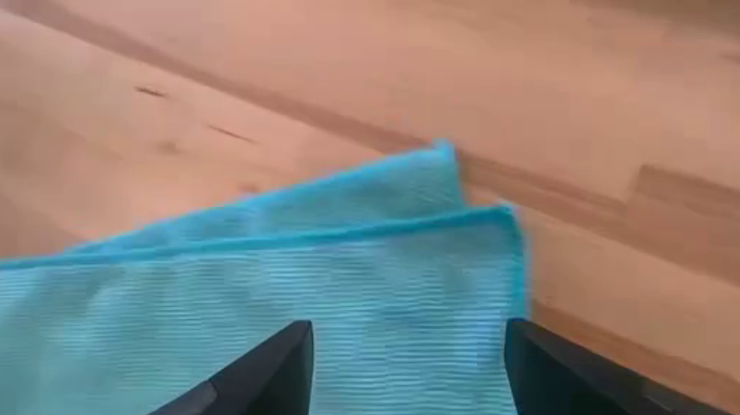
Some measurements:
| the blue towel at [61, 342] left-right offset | Left by 15.9 cm. |
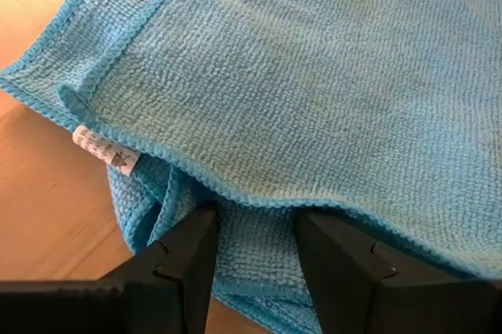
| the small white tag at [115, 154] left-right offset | Left by 5.0 cm. |
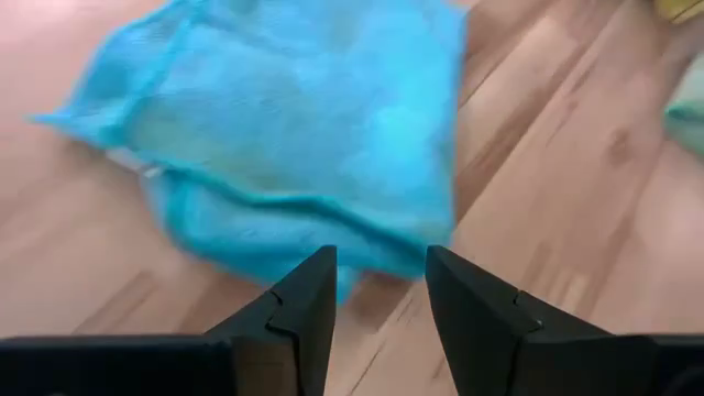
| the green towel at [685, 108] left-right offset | Right by 24.4 cm. |
